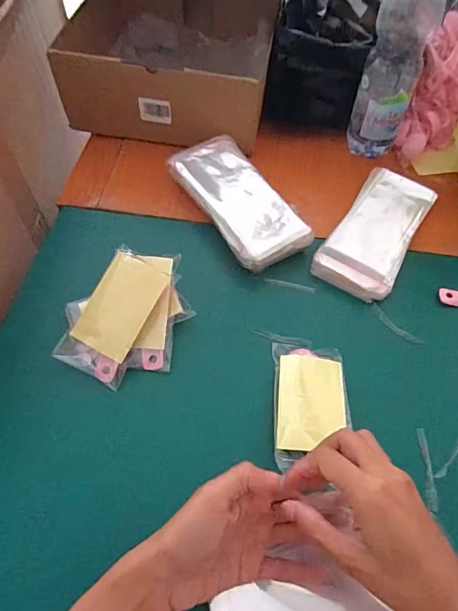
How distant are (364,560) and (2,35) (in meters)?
0.584

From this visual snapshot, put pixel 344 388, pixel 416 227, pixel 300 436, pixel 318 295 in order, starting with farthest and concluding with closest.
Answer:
pixel 416 227 > pixel 318 295 > pixel 344 388 > pixel 300 436

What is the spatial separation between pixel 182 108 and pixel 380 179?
0.267 m

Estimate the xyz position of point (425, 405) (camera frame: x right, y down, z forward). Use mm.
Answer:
(186, 95, 394)

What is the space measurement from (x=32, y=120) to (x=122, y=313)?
0.308 m

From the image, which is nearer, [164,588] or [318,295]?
[164,588]

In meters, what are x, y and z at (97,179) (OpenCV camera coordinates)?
(-0.166, -0.159, 0.549)

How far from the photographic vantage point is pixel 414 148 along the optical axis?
0.588 metres

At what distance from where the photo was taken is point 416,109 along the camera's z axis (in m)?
0.575

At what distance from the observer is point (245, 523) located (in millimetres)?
288

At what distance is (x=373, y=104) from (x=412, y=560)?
490mm

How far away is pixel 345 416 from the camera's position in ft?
1.218

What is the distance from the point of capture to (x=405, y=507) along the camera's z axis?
236 millimetres

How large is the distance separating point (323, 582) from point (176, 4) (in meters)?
0.773

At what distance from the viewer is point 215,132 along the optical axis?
562 millimetres

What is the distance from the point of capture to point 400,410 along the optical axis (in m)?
0.392

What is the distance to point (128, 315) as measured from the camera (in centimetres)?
40.2

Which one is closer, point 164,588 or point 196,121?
point 164,588

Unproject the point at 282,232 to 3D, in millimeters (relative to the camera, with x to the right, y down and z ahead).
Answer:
(58, -79, 460)

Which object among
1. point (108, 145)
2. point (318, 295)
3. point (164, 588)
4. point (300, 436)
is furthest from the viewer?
point (108, 145)

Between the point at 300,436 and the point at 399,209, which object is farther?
the point at 399,209

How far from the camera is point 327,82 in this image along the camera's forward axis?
1.855ft

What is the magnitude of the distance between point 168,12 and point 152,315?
0.530 meters
